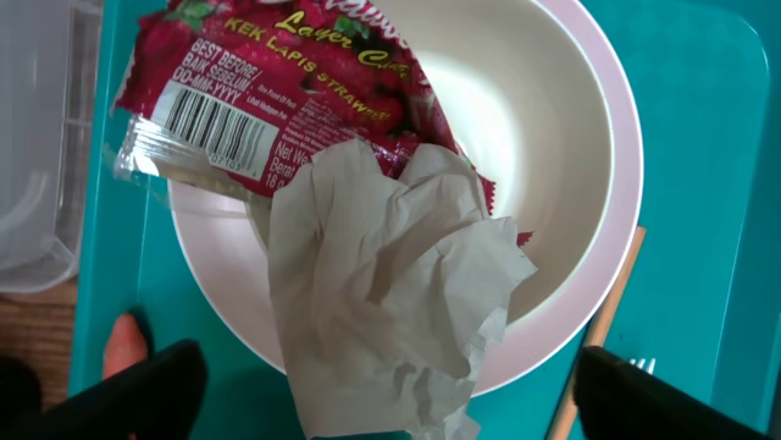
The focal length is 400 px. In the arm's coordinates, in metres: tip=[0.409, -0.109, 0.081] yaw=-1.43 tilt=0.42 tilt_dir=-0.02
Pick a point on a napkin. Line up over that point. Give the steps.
Napkin: pixel (399, 268)
Spot straight below the gripper: (387, 361)
Gap right in the image: about 0.003 m
Gap up in the image: about 0.022 m
Image right, in the arm's axes = (cos(yaw), sin(yaw)) = (cos(-1.43), sin(-1.43)) = (0.140, -0.990)
Image up, in the arm's axes = (-sin(yaw), cos(yaw)) = (0.990, 0.140)
Move = gap right * image right + gap up * image up = 0.003 * (0.140, -0.990) + 0.022 * (0.990, 0.140) = (0.022, 0.000) m
New position = tip + move = (0.409, -0.109) + (0.022, 0.000) = (0.431, -0.109) m
Length of the move = sqrt(0.022^2 + 0.000^2) = 0.022 m
Lined up before the move (within 0.02 m)? 0.022 >= 0.02, so no
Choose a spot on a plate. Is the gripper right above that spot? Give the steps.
Plate: pixel (530, 83)
Spot straight below the gripper: (387, 361)
Gap right in the image: about 0.060 m
Gap up in the image: about 0.086 m
Image right, in the arm's axes = (cos(yaw), sin(yaw)) = (cos(-1.43), sin(-1.43)) = (0.140, -0.990)
Image up, in the arm's axes = (-sin(yaw), cos(yaw)) = (0.990, 0.140)
Move = gap right * image right + gap up * image up = 0.060 * (0.140, -0.990) + 0.086 * (0.990, 0.140) = (0.094, -0.047) m
New position = tip + move = (0.409, -0.109) + (0.094, -0.047) = (0.503, -0.156) m
Length of the move = sqrt(0.094^2 + (-0.047)^2) = 0.105 m
Lined up (within 0.02 m)? 0.105 >= 0.02, so no
